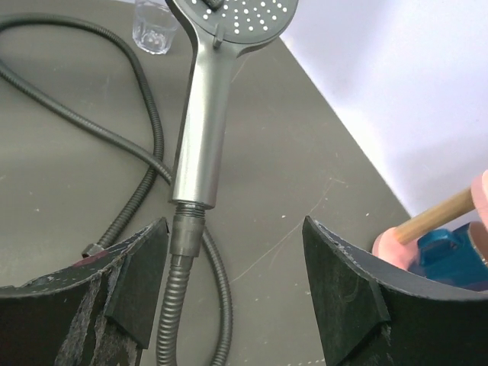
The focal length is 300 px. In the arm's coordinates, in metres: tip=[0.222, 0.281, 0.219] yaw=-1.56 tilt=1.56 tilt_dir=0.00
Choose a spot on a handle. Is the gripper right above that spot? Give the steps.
Handle: pixel (200, 141)
Where the gripper would land: (194, 272)
Offset right in the picture ≈ -0.017 m (measured parallel to the ground, though from here the point appears right of the landing spot)
Offset up in the picture ≈ 0.077 m
Picture right, in the arm's axes = (cos(yaw), sin(yaw)) = (cos(-1.56), sin(-1.56)) = (0.011, -1.000)
Picture up, in the arm's axes = (-sin(yaw), cos(yaw)) = (1.000, 0.011)
Move = offset right × picture right + offset up × picture up = -0.017 × (0.011, -1.000) + 0.077 × (1.000, 0.011) = (0.077, 0.018) m
Target = tip + move = (0.222, 0.281) + (0.077, 0.018) = (0.299, 0.299) m
Length of the move = √(0.077² + 0.018²) = 0.079 m
Lined up (within 0.02 m)? 0.079 ≥ 0.02, so no
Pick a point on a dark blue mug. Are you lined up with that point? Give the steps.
Dark blue mug: pixel (453, 257)
Where the gripper would land: (194, 272)
Offset right in the picture ≈ 0.338 m
Offset up in the picture ≈ 0.086 m
Picture right, in the arm's axes = (cos(yaw), sin(yaw)) = (cos(-1.56), sin(-1.56)) = (0.011, -1.000)
Picture up, in the arm's axes = (-sin(yaw), cos(yaw)) = (1.000, 0.011)
Move = offset right × picture right + offset up × picture up = 0.338 × (0.011, -1.000) + 0.086 × (1.000, 0.011) = (0.090, -0.337) m
Target = tip + move = (0.222, 0.281) + (0.090, -0.337) = (0.312, -0.056) m
Length of the move = √(0.090² + (-0.337)²) = 0.349 m
Lined up (within 0.02 m)? 0.349 ≥ 0.02, so no
